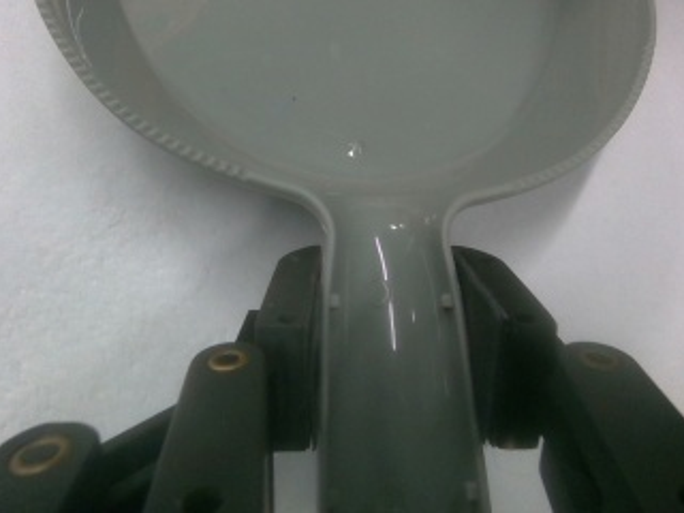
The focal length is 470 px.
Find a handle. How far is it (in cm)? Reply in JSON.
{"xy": [396, 434], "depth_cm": 7.3}
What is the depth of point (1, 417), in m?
0.107
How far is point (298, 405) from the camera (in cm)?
7.3
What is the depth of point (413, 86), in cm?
15.0
